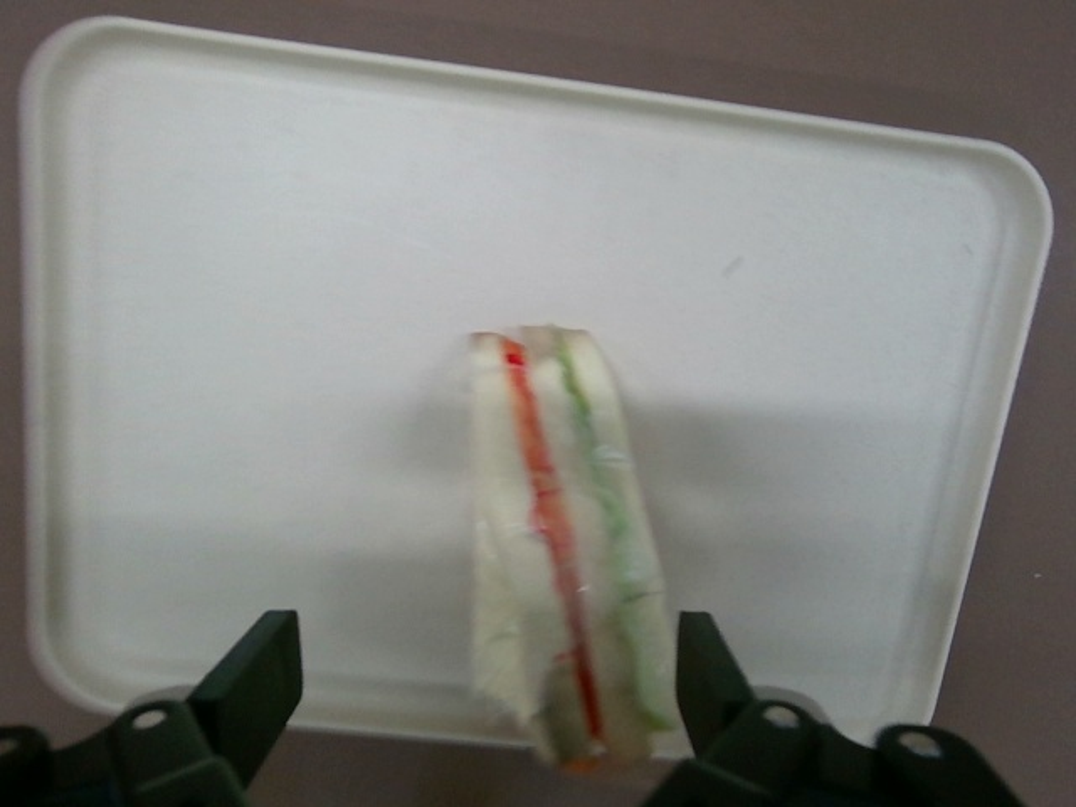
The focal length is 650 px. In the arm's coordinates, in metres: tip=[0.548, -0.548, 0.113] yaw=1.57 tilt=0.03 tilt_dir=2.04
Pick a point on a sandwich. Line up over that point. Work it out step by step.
Sandwich: pixel (564, 555)
Spot straight below the gripper: (499, 555)
Gap right in the picture ≈ 0.020 m
Gap up in the picture ≈ 0.001 m
Picture right, in the arm's axes = (cos(yaw), sin(yaw)) = (cos(1.57), sin(1.57)) = (0.001, 1.000)
Picture up, in the arm's axes = (-sin(yaw), cos(yaw)) = (-1.000, 0.001)
Move = gap right × picture right + gap up × picture up = 0.020 × (0.001, 1.000) + 0.001 × (-1.000, 0.001) = (-0.001, 0.020) m
New position = tip + move = (0.548, -0.548) + (-0.001, 0.020) = (0.547, -0.528) m
Length of the move = √((-0.001)² + 0.020²) = 0.02002 m
Lined up already (within 0.02 m)? 0.02002 ≥ 0.02, so no
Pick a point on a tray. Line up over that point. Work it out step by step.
Tray: pixel (219, 303)
Spot straight below the gripper: (499, 555)
Gap right in the picture ≈ -0.106 m
Gap up in the picture ≈ 0.082 m
Picture right, in the arm's axes = (cos(yaw), sin(yaw)) = (cos(1.57), sin(1.57)) = (0.001, 1.000)
Picture up, in the arm's axes = (-sin(yaw), cos(yaw)) = (-1.000, 0.001)
Move = gap right × picture right + gap up × picture up = -0.106 × (0.001, 1.000) + 0.082 × (-1.000, 0.001) = (-0.082, -0.106) m
New position = tip + move = (0.548, -0.548) + (-0.082, -0.106) = (0.466, -0.654) m
Length of the move = √((-0.082)² + (-0.106)²) = 0.134 m
Lined up already (within 0.02 m)? 0.134 ≥ 0.02, so no
